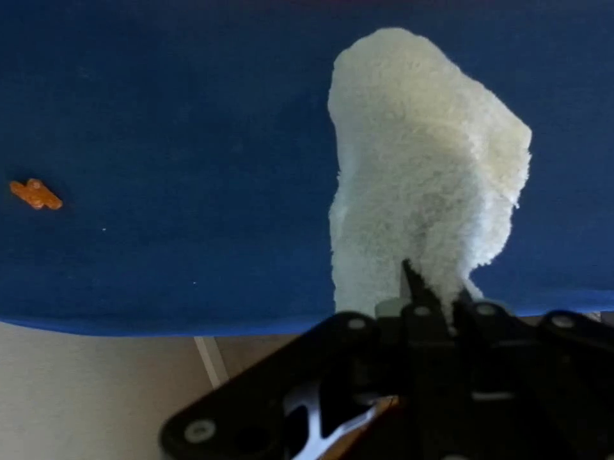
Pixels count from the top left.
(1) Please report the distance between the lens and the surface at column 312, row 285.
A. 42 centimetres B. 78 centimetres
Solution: A
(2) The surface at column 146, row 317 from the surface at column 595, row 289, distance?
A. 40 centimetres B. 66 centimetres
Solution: A
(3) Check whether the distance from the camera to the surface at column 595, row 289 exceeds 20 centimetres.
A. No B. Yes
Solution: B
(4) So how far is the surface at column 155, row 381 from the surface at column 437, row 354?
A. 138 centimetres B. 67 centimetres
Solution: A
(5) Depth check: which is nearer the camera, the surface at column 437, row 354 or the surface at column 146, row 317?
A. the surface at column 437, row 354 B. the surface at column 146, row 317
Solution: A
